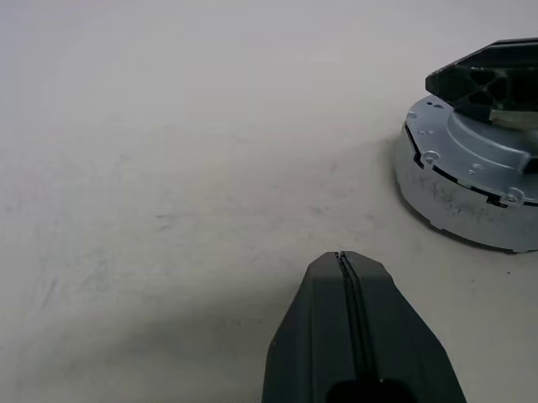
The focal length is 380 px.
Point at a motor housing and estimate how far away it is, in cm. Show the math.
Position in the image: (499, 188)
Edge pixels: (490, 245), (512, 129)
Size in pixels = sqrt((512 - 490)^2 + (245 - 129)^2) = 118 px
True size: about 4.9 cm
Depth = focal length * true size / size in pixels = 380 * 4.9 / 118 = 15.8 cm
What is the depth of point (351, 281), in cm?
7.7
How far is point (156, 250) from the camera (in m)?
0.15
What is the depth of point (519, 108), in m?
0.14
